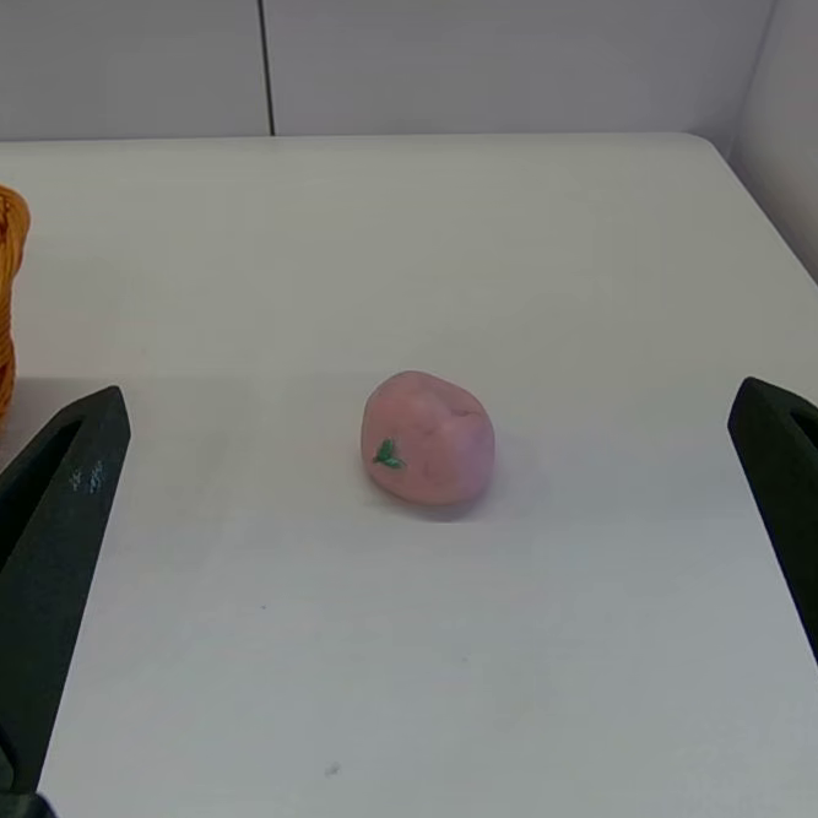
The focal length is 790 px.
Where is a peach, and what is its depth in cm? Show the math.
Location: (426, 439)
Edges: (361, 429), (494, 452)
Size in the image = √((494 − 361)² + (452 − 429)²) = 135 px
Physical size ≈ 5.6 cm
Distance = focal length × physical size ÷ size in the image = 790 × 5.6 ÷ 135 = 32.8 cm
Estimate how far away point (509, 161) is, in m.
0.615
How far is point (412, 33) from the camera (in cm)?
60.2
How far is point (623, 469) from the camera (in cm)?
35.3
